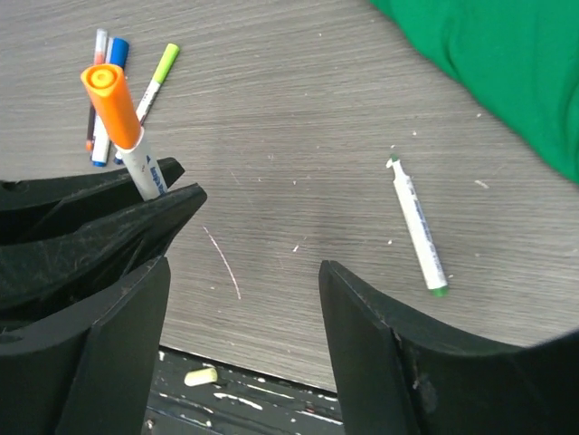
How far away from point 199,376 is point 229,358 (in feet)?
0.116

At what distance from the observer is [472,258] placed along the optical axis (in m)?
0.296

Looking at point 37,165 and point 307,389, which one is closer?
point 307,389

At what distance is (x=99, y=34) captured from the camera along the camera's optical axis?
1.424ft

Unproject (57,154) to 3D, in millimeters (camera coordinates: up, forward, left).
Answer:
(79, 462, 290)

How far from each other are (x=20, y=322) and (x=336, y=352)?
10.3cm

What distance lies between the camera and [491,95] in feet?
0.937

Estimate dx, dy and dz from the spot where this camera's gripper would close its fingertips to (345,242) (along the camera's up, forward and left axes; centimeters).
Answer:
(-0.1, 18.1, -6.3)

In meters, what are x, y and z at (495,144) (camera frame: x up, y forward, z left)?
(0.052, 0.295, -0.146)

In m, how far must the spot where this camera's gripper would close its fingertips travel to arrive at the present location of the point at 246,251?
0.214

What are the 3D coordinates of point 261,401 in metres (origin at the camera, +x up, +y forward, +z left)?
(-0.165, 0.347, 0.025)

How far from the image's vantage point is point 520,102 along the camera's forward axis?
278mm

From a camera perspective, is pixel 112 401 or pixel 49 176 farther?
pixel 49 176

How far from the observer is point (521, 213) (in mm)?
287

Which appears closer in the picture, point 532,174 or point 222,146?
point 532,174

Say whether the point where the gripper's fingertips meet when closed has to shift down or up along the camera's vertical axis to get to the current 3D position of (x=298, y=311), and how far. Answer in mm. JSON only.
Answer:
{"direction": "down", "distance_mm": 61}

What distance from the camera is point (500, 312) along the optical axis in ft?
0.945

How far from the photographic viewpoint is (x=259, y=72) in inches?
14.41

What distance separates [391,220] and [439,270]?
0.051m

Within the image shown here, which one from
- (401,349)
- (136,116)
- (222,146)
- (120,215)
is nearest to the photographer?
(401,349)

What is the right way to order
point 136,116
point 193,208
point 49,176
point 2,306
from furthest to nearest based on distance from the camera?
point 49,176 > point 193,208 > point 136,116 > point 2,306

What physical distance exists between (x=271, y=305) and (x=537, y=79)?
25.8 cm

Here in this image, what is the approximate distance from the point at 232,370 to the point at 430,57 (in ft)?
1.014

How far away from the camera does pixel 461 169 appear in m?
0.302

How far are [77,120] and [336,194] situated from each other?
0.333 metres

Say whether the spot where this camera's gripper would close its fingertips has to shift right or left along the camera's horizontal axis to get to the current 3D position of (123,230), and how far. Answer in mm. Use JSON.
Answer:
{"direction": "left", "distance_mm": 52}

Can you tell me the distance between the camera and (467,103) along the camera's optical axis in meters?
0.303
